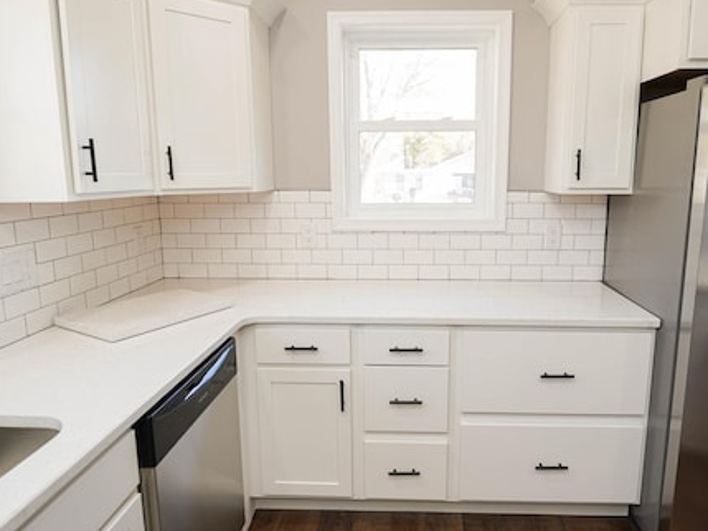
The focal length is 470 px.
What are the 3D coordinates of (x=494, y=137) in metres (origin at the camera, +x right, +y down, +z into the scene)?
(0.71, -0.64, 2.28)

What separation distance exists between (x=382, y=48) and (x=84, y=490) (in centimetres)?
216

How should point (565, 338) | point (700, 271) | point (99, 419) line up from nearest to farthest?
point (99, 419) < point (700, 271) < point (565, 338)

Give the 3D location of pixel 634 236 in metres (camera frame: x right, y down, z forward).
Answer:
(1.22, -0.13, 1.91)

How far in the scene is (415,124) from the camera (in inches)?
93.6

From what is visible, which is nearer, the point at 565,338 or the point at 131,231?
the point at 565,338

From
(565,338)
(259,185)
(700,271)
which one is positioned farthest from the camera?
(259,185)

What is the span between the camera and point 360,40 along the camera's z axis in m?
2.35

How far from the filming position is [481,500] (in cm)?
200

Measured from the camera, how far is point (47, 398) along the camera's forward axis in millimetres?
1264

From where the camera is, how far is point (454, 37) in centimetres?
227

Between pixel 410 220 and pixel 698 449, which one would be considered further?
pixel 410 220

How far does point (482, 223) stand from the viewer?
2348 mm

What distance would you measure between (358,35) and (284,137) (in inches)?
24.9

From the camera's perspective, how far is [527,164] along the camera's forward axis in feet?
7.47

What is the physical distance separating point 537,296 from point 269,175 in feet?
4.62

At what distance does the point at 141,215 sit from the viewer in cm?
242

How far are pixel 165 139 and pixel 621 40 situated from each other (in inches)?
74.6

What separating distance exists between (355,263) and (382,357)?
0.68 m

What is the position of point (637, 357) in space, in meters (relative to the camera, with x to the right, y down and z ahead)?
(1.13, 0.36, 1.76)

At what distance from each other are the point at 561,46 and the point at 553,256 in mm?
1000

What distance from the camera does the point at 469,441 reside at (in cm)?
195
